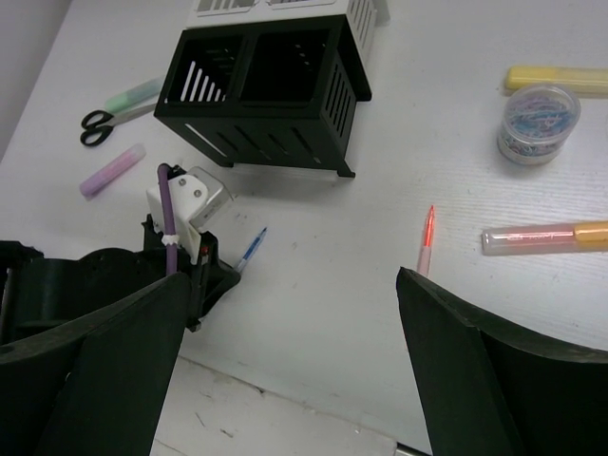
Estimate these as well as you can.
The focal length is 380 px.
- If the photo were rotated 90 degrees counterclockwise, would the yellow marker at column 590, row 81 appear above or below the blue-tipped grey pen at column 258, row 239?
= above
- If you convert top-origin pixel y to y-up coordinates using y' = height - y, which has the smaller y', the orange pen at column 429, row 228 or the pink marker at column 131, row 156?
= the orange pen
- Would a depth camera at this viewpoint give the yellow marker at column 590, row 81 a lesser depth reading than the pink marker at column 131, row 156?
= yes
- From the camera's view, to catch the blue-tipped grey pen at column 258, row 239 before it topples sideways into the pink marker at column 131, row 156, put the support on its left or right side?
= left
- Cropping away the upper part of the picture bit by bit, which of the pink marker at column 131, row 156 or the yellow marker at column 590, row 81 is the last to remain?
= the pink marker
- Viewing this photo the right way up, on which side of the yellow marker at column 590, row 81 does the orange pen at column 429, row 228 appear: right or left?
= left
